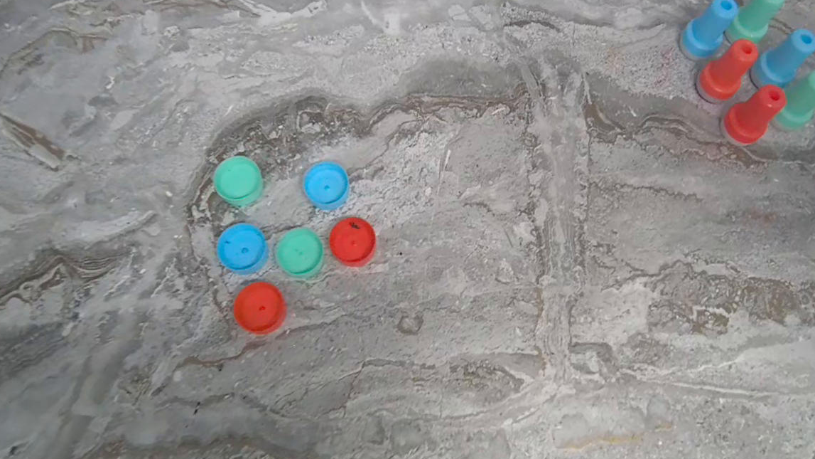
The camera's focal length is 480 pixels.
Operator: Width of the red round cap at pixel (259, 304) please.
Robot: 2.7 cm
Operator: what depth is the blue cap at pixel (241, 248) at
[1] 15.4 cm
[2] 8.9 cm
[3] 46.0 cm
[4] 26.6 cm
Robot: 4
